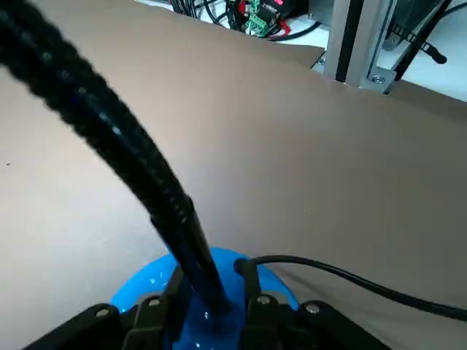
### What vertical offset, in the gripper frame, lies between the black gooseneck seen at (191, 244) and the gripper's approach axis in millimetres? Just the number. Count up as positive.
43

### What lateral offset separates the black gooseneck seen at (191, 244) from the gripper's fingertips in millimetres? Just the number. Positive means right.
-3

